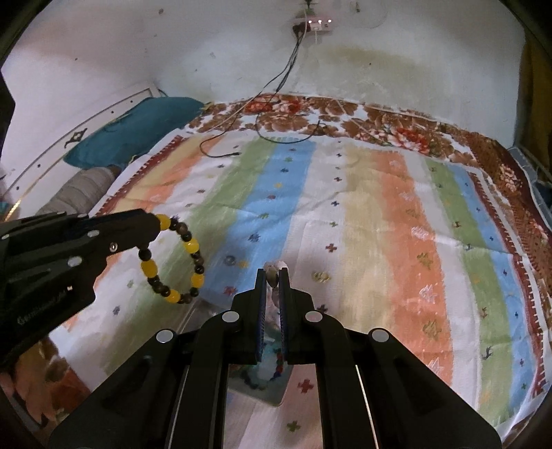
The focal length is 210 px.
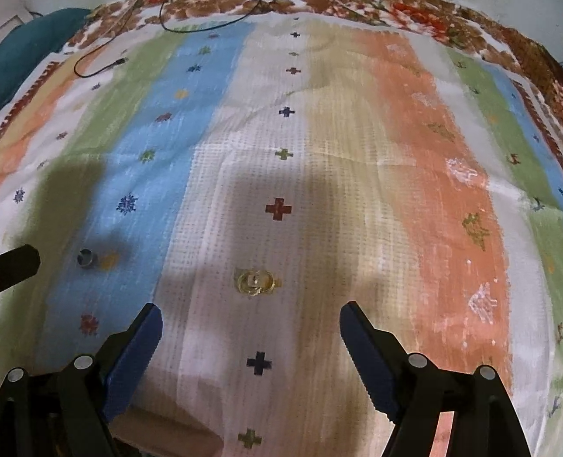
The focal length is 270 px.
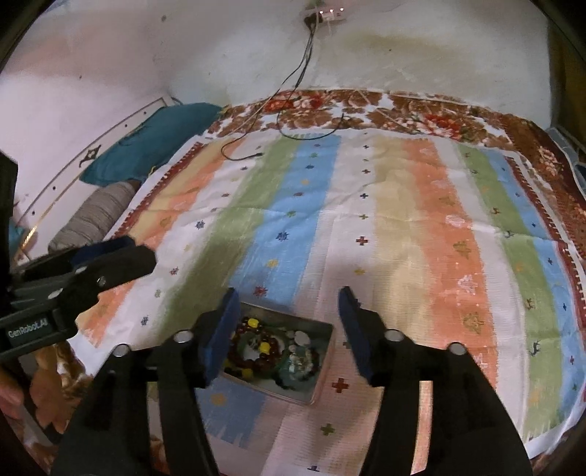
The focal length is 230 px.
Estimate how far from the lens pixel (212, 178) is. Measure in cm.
~59.9 cm
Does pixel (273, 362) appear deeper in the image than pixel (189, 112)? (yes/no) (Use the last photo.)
no
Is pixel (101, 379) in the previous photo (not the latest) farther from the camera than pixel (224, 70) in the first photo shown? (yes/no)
no
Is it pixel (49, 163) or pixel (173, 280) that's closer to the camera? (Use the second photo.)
pixel (173, 280)
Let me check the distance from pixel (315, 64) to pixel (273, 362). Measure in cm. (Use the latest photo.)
~103.0 cm
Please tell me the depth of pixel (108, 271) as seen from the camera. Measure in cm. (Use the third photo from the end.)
~33.2 cm
